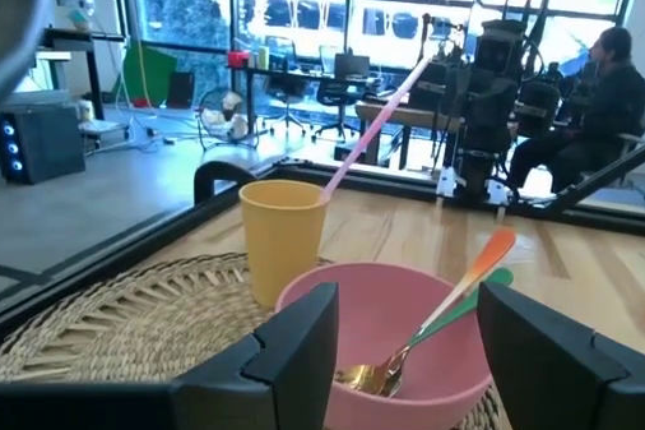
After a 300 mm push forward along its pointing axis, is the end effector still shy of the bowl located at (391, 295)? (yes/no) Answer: no
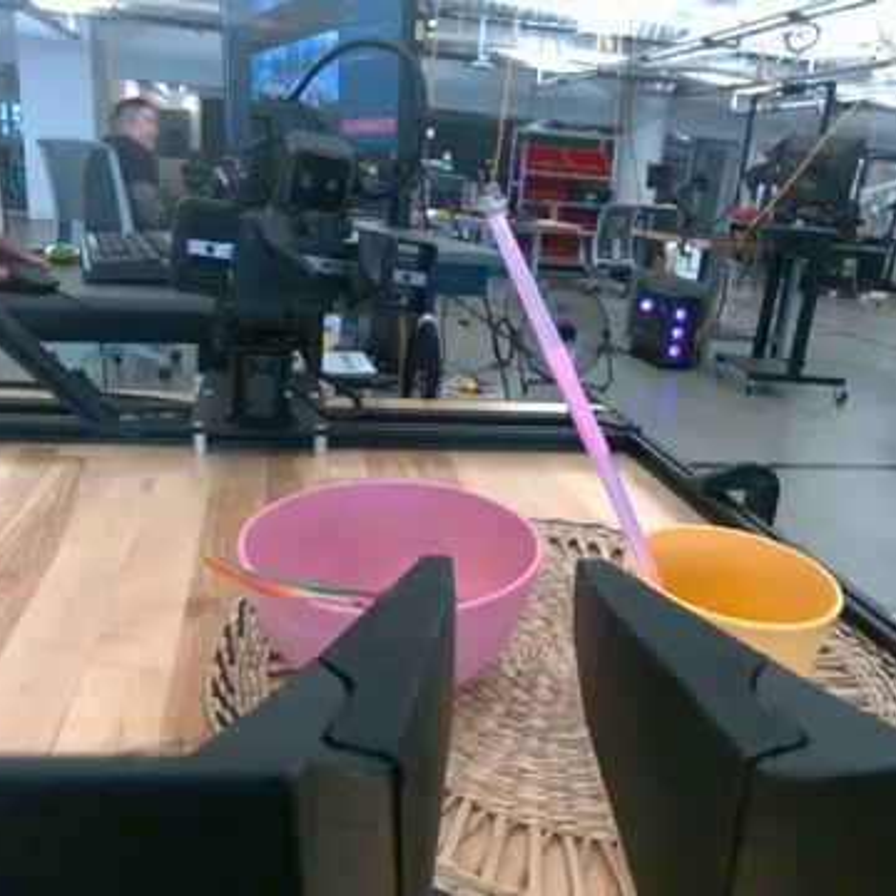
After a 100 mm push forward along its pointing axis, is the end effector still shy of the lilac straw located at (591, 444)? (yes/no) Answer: yes
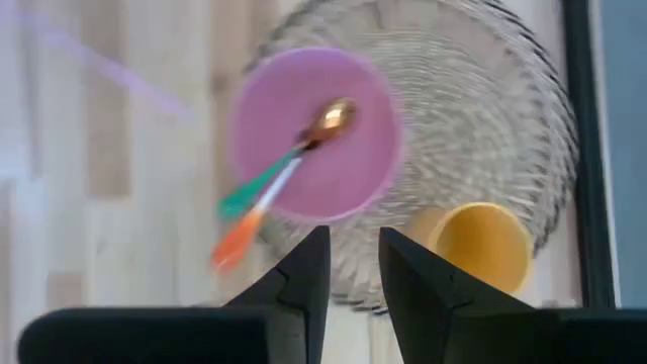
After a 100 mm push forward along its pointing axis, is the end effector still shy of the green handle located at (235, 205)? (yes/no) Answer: yes
